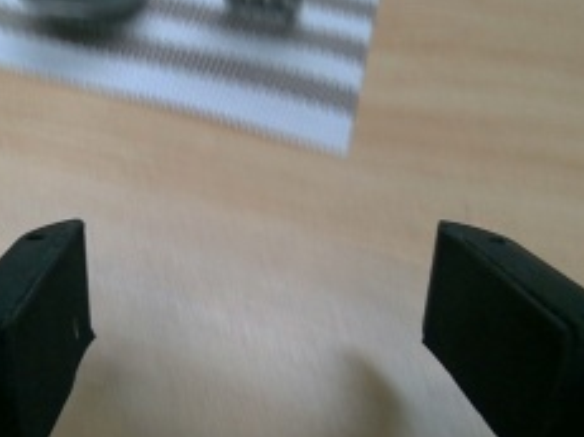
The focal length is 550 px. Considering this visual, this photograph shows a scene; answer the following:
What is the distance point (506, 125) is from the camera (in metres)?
0.170

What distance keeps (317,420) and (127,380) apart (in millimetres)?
39

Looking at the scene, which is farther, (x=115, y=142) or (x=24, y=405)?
(x=115, y=142)

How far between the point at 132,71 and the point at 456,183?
0.314 feet

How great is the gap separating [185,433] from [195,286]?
0.032 metres

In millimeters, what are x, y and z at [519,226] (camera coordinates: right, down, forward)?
(57, 2, 150)

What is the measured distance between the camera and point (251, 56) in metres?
0.168

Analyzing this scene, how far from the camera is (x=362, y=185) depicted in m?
0.148

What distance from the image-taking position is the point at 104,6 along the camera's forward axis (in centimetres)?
16.3

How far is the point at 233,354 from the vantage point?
116mm

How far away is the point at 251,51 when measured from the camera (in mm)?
170

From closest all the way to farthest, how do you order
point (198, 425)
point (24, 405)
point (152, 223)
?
point (24, 405) → point (198, 425) → point (152, 223)

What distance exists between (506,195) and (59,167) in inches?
4.63

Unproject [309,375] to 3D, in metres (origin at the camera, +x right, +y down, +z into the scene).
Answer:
(0.003, 0.033, 0.117)

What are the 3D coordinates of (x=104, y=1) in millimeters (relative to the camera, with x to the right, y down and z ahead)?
(-58, -67, 163)

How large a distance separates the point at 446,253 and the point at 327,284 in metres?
0.039

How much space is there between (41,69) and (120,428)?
105mm

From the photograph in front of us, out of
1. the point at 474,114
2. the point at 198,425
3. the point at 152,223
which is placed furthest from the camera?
the point at 474,114

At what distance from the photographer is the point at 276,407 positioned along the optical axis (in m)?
0.112

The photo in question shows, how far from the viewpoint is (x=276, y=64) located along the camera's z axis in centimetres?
16.8

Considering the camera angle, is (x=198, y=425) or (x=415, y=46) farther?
(x=415, y=46)

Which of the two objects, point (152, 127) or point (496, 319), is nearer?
point (496, 319)

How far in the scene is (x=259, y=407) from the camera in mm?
111
